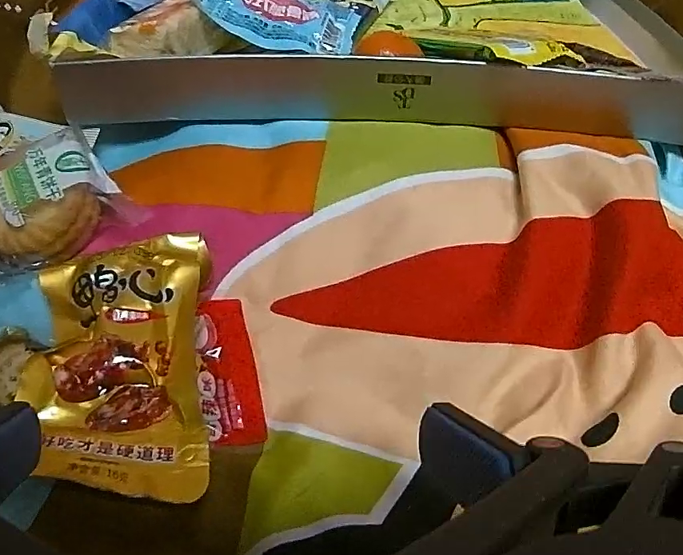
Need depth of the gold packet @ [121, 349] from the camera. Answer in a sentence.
The camera sees the gold packet @ [121, 349] at a depth of 18.0 cm.

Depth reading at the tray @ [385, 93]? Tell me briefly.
Measured from the camera, the tray @ [385, 93] is 25.7 cm away.

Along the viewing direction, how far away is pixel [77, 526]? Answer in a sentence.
The distance from the camera to pixel [77, 526] comes out to 15.9 cm.

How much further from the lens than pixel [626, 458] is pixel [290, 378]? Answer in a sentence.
The distance from the camera to pixel [290, 378] exceeds that to pixel [626, 458] by 4.4 cm.

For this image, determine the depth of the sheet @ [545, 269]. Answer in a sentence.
From where the picture was taken, the sheet @ [545, 269] is about 22.3 cm away.

